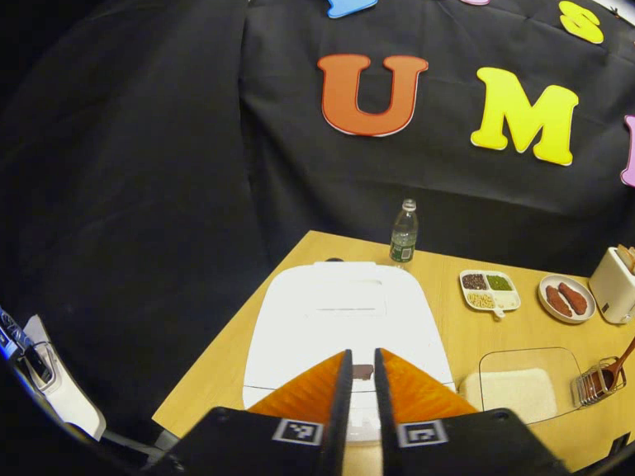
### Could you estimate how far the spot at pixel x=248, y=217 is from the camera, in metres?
Maybe 0.873 m.

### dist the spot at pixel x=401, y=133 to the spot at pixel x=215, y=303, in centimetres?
Approximately 83.2 cm.

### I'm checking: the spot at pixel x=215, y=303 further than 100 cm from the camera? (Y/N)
N

